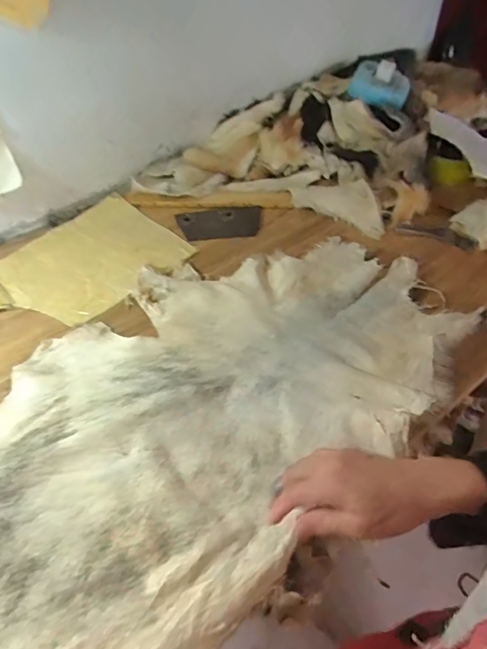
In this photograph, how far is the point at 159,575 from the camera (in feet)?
1.46

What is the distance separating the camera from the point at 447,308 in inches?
25.94

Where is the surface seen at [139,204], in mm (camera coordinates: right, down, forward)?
(-218, -251, 916)

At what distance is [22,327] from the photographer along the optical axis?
2.337ft

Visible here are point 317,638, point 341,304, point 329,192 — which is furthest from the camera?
point 317,638

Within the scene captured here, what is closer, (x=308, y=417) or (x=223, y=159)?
(x=308, y=417)

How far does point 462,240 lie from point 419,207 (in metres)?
0.11

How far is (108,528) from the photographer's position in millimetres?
478

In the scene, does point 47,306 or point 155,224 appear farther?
point 155,224

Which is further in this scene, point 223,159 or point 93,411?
point 223,159

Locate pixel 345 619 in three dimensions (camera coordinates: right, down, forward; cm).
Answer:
(27.9, 80.9, 121.9)

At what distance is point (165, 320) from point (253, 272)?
0.17 meters

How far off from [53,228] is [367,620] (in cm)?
127.2

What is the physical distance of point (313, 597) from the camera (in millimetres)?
1234

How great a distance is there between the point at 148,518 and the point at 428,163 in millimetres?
828

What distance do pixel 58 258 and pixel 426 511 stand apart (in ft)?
2.41

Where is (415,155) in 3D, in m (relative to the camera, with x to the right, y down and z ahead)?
(0.348, -0.342, 0.880)

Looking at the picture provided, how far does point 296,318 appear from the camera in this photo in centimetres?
67.5

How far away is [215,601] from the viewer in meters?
0.43

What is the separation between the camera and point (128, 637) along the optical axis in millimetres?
412

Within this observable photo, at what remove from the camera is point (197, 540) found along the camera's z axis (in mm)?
458

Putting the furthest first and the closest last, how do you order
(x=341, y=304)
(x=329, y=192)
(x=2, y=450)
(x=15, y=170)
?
(x=329, y=192) > (x=15, y=170) > (x=341, y=304) > (x=2, y=450)

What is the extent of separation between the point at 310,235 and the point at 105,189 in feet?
1.47
